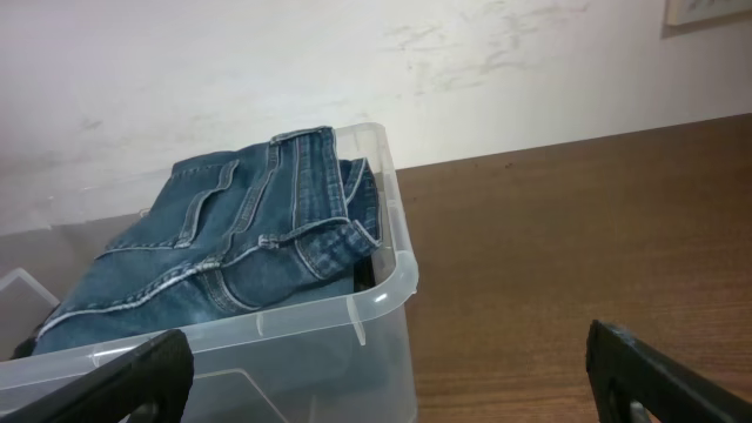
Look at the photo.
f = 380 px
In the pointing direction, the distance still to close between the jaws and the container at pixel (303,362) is 9 cm.
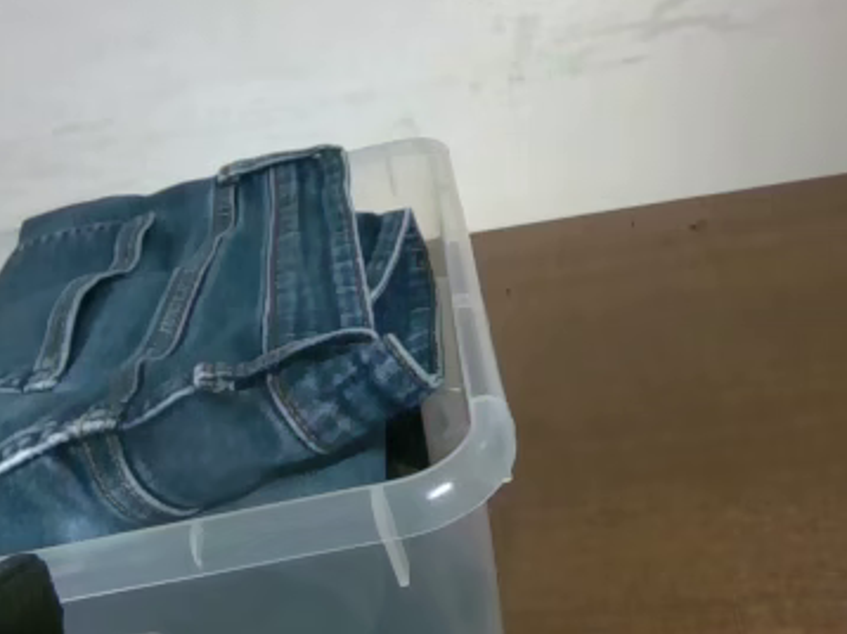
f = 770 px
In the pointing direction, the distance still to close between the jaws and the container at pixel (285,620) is 9 cm.
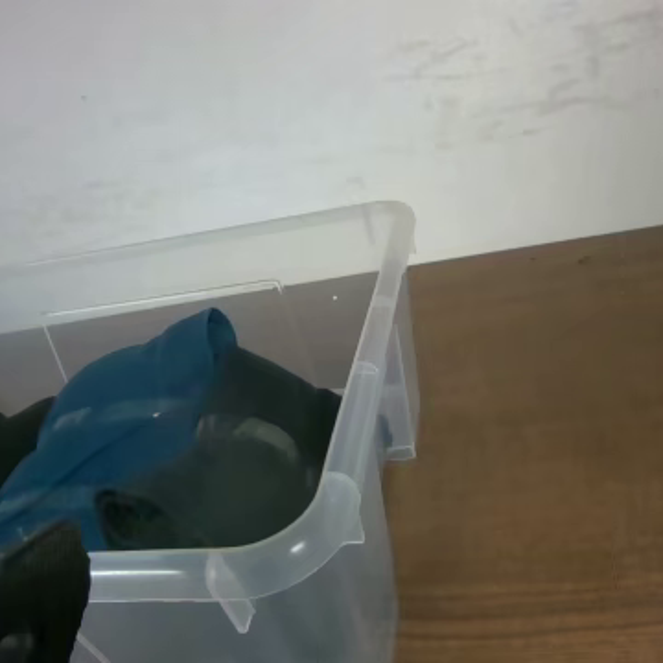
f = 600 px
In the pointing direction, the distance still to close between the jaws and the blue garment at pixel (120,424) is 21 cm.
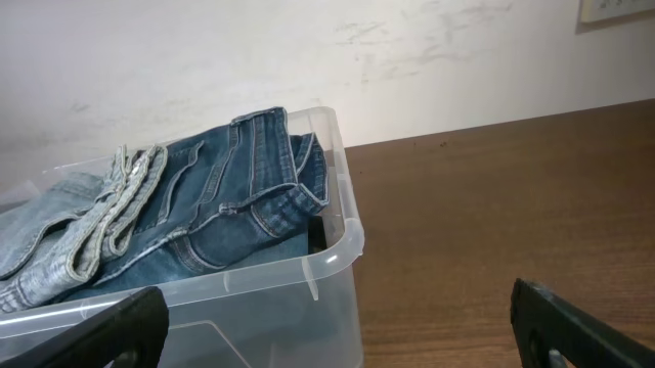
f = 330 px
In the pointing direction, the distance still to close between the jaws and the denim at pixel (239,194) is 16 cm.
